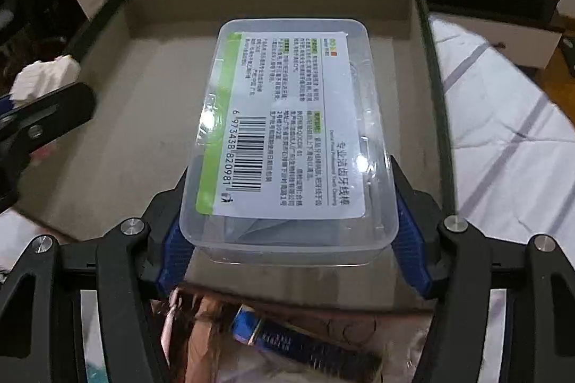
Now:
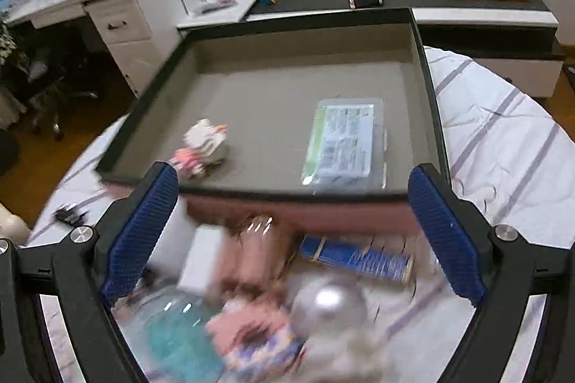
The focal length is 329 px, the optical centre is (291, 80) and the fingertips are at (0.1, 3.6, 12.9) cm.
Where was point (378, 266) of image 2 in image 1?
[335, 363]
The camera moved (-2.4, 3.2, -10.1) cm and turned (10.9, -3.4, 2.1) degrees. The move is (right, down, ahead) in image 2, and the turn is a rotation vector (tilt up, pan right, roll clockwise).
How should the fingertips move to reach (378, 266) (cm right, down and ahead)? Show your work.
Match in image 1: (335, 363)
Lens distortion: too large to triangulate
Estimated depth ≈ 18.3 cm
Right of the camera ≈ 5.7 cm
Down from the camera ≈ 12.1 cm
Offset = (right, down, depth) − fingertips = (5.7, 12.1, 18.3) − (0.1, 3.6, 12.9) = (5.6, 8.5, 5.4) cm
Is that point where the fingertips would close? no
